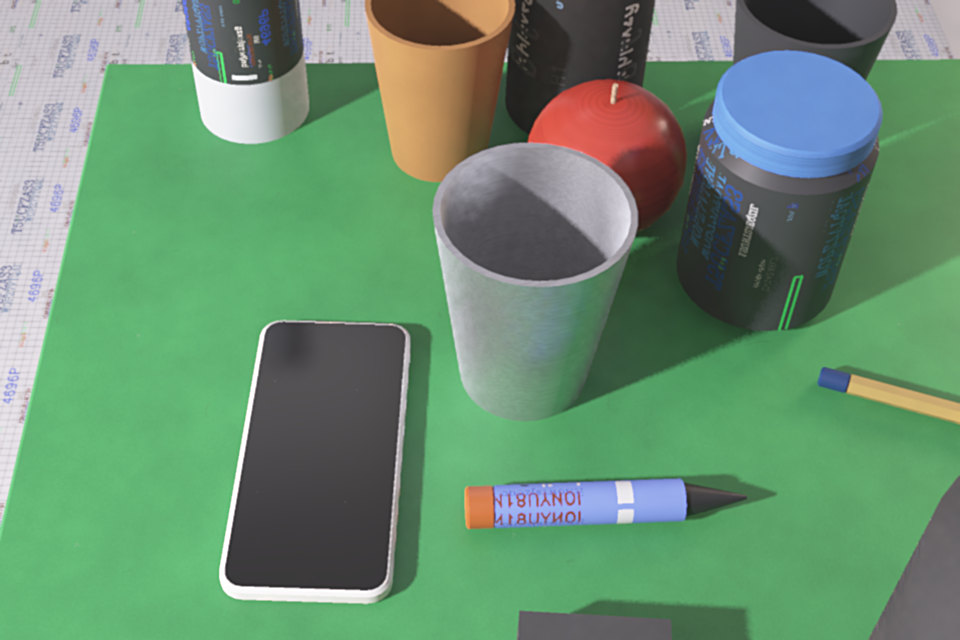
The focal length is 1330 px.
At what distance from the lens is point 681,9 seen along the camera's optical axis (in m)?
2.215

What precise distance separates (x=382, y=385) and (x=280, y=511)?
7.9 cm

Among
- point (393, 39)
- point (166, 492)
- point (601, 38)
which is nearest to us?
point (166, 492)

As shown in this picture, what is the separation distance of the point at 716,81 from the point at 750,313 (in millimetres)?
194

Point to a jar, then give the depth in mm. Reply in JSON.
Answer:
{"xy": [777, 189], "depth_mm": 567}

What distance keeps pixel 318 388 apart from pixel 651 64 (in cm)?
30.4

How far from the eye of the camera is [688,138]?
0.732 m

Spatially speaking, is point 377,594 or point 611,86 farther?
point 611,86

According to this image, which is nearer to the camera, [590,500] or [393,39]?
[590,500]

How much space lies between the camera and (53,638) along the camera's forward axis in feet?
1.726

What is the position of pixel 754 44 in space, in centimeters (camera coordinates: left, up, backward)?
(-13.6, 13.7, -65.9)

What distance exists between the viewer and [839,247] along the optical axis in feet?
1.984

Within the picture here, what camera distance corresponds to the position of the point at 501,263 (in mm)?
608

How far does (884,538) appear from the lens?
0.566 m

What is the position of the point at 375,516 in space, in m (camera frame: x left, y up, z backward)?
(0.044, -0.083, -0.557)

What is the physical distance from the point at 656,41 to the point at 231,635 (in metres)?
1.770

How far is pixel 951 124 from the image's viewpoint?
745 millimetres

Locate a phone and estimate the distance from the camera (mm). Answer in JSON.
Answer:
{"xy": [320, 465], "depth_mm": 574}

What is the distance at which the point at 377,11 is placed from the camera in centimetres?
66.3
